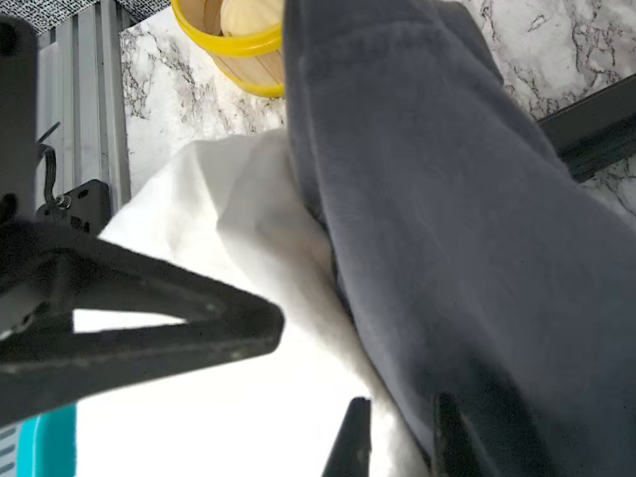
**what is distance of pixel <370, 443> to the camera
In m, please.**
0.088

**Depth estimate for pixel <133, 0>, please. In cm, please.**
50.3

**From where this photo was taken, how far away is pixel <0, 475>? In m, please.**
0.382

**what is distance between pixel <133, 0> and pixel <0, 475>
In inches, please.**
16.7

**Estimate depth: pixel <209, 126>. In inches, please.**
15.4

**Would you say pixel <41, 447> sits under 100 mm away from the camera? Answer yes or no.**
No

